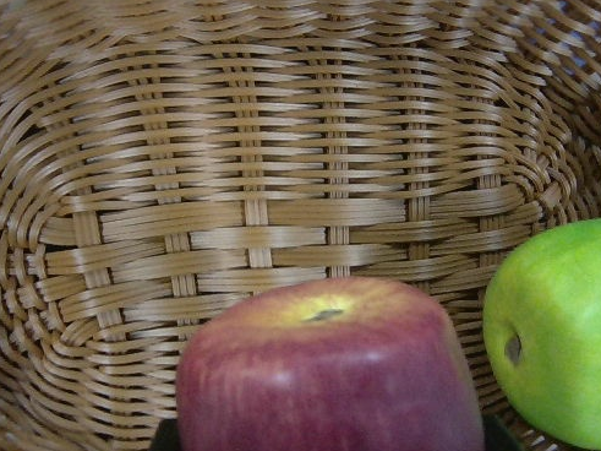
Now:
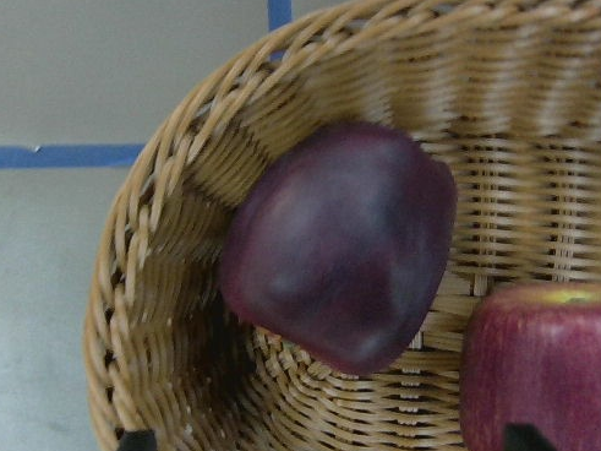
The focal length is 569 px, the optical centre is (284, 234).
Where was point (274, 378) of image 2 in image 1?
[24, 351]
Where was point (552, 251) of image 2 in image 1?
[326, 165]
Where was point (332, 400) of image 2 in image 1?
[98, 368]
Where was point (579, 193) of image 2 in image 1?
[348, 96]
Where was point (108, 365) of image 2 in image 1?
out of view
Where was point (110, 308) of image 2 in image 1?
out of view
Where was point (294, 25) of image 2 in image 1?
out of view
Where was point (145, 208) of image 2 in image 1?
out of view
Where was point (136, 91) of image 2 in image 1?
out of view
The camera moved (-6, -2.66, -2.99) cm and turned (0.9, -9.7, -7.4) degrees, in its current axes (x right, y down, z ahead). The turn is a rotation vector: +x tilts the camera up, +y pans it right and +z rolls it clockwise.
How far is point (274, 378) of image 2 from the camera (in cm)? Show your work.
In image 1: (24, 351)
Lens distortion: small
Without the rotation = (24, 351) rotated by (-0.9, 9.7, 7.4) degrees = (120, 326)
Parallax in x = 120 − 274 = -154 px
Pixels from centre = 120 − 284 = -164 px
Depth = (focal length × move right − pixels from centre × move ahead) ÷ parallax = (569 × (-6) − (-164) × (-2.99)) ÷ (-154) = (-3414 − 490.36) ÷ (-154) = -3904.36 ÷ (-154) = 25.4 cm
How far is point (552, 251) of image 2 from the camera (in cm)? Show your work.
In image 1: (326, 165)
Lens distortion: small
Without the rotation = (326, 165) rotated by (-0.9, 9.7, 7.4) degrees = (433, 185)
Parallax in x = 433 − 552 = -119 px
Pixels from centre = 433 − 284 = 149 px
Depth = (focal length × move right − pixels from centre × move ahead) ÷ parallax = (569 × (-6) − 149 × (-2.99)) ÷ (-119) = (-3414 − (-445.51)) ÷ (-119) = -2968.49 ÷ (-119) = 24.9 cm
